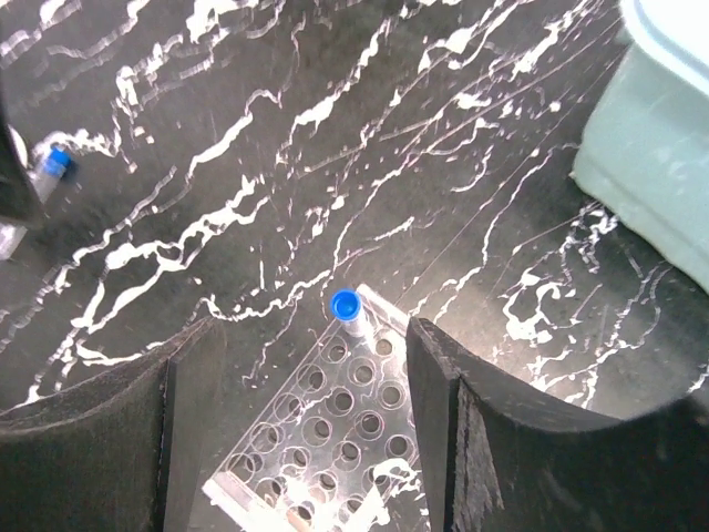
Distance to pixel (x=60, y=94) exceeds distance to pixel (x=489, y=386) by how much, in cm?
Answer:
26 centimeters
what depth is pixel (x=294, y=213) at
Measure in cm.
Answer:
31 centimeters
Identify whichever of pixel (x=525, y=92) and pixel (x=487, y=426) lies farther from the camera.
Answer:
Pixel (x=525, y=92)
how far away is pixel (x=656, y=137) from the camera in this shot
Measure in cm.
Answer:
21 centimeters
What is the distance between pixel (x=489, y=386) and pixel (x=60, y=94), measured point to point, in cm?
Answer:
39 centimeters
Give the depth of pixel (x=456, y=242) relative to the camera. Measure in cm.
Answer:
29 centimeters
